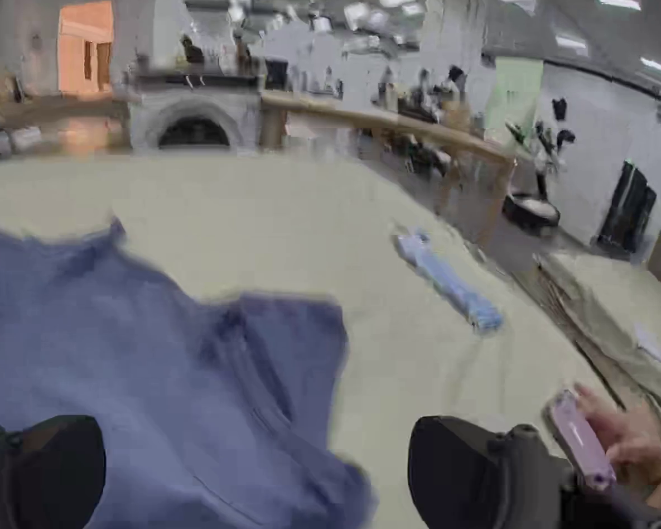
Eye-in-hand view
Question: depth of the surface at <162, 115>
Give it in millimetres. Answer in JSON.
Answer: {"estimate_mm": 1153}

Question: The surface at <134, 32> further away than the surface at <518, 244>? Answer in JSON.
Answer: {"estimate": true}

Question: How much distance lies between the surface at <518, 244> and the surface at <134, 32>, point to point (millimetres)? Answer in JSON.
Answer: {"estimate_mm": 6597}

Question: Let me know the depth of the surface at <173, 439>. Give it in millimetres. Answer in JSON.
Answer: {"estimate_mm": 195}

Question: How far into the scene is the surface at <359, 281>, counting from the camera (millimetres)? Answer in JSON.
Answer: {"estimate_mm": 475}

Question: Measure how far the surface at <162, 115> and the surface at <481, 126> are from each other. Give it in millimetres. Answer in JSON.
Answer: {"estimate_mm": 4288}

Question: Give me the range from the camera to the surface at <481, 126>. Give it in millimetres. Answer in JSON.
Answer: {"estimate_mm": 4016}

